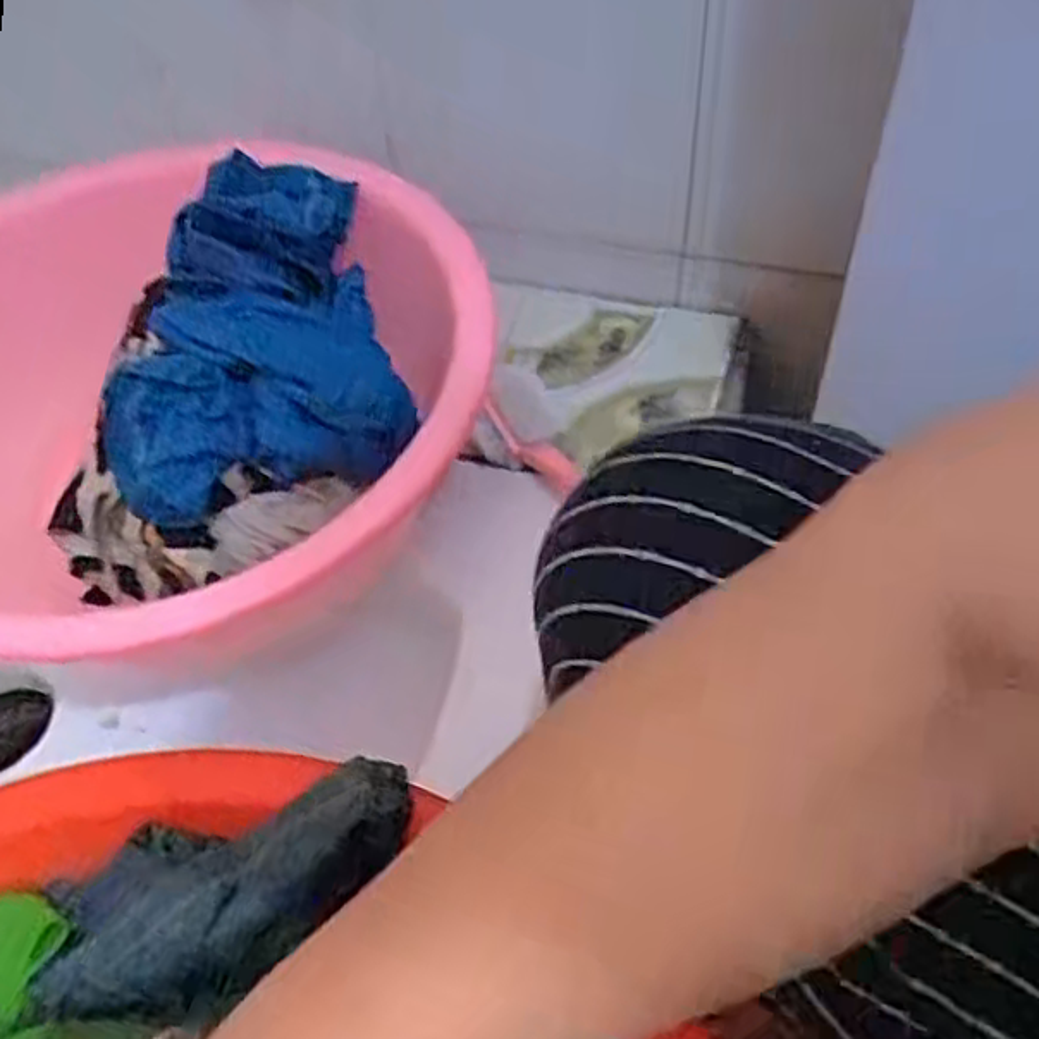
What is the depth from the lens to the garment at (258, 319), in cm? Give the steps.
Edges: (212, 163), (210, 520)
Actual size across the line of sight ≈ 20.7 cm
Size in the image = √((212 - 210)² + (520 - 163)²) = 357 px
Focal length ≈ 1070 px
Depth = focal length × actual size / size in the image = 1070 × 20.7 / 357 = 62.0 cm
